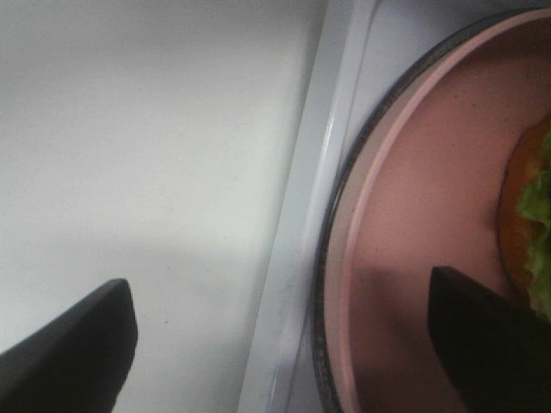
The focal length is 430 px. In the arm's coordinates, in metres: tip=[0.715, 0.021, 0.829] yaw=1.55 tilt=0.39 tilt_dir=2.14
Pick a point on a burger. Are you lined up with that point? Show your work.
Burger: at (525, 202)
Where the gripper would land: (213, 232)
Offset right in the picture ≈ 0.092 m
Offset up in the picture ≈ 0.024 m
Picture right, in the arm's axes = (cos(yaw), sin(yaw)) = (cos(1.55), sin(1.55)) = (0.021, 1.000)
Picture up, in the arm's axes = (-sin(yaw), cos(yaw)) = (-1.000, 0.021)
Move = offset right × picture right + offset up × picture up = 0.092 × (0.021, 1.000) + 0.024 × (-1.000, 0.021) = (-0.022, 0.093) m
Target = tip + move = (0.715, 0.021) + (-0.022, 0.093) = (0.693, 0.114) m
Length of the move = √((-0.022)² + 0.093²) = 0.096 m
Lined up (within 0.02 m)? 0.096 ≥ 0.02, so no
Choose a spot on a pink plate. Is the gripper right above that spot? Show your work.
Pink plate: at (416, 204)
Where the gripper would land: (213, 232)
Offset right in the picture ≈ 0.070 m
Offset up in the picture ≈ 0.019 m
Picture right, in the arm's axes = (cos(yaw), sin(yaw)) = (cos(1.55), sin(1.55)) = (0.021, 1.000)
Picture up, in the arm's axes = (-sin(yaw), cos(yaw)) = (-1.000, 0.021)
Move = offset right × picture right + offset up × picture up = 0.070 × (0.021, 1.000) + 0.019 × (-1.000, 0.021) = (-0.018, 0.070) m
Target = tip + move = (0.715, 0.021) + (-0.018, 0.070) = (0.697, 0.091) m
Length of the move = √((-0.018)² + 0.070²) = 0.072 m
Lined up (within 0.02 m)? 0.072 ≥ 0.02, so no
